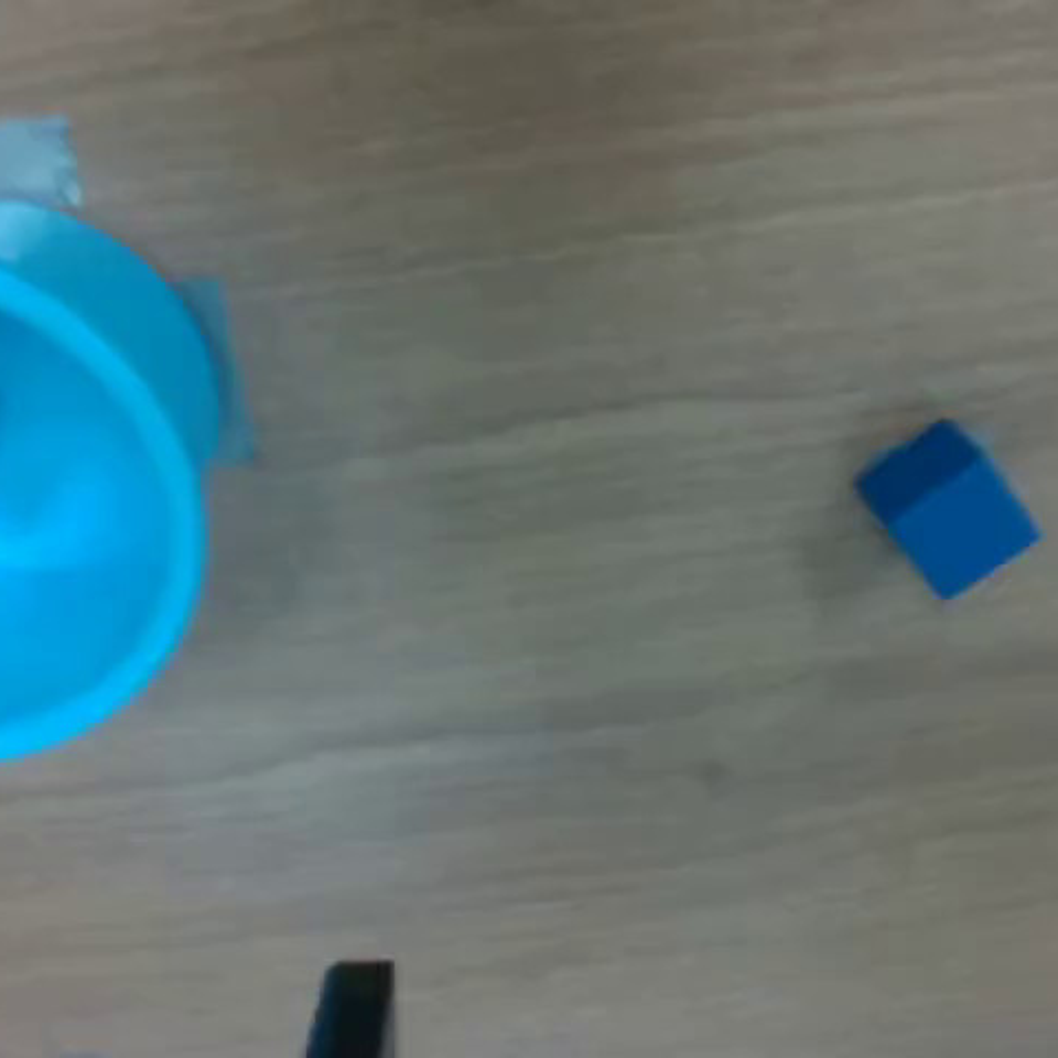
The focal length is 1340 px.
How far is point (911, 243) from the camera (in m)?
0.293
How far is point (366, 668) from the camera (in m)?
0.332
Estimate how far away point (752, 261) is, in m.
0.293
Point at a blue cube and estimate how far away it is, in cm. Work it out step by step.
Location: (937, 494)
Endpoints: (903, 446), (991, 570)
Apparent span = √((991 - 903)² + (570 - 446)²) = 152 px
Real span ≈ 3.4 cm
Depth = focal length · real span / apparent span = 1340 · 3.4 / 152 = 30.0 cm
